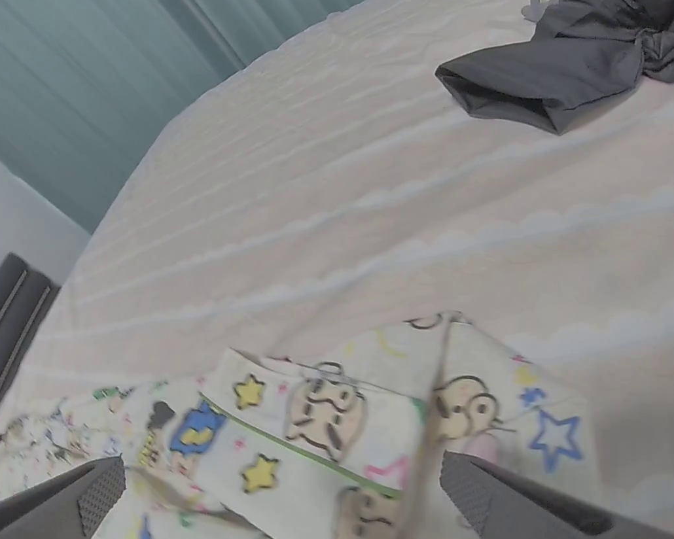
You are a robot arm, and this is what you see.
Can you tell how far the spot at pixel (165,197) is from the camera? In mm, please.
~609 mm
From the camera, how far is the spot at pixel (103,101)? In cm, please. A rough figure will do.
~136 cm
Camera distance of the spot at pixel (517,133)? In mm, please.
~251 mm
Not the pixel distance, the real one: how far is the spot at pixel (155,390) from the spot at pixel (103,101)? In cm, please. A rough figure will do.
~178 cm
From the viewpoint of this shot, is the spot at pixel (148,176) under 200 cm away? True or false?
true
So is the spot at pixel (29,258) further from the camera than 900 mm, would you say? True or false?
true
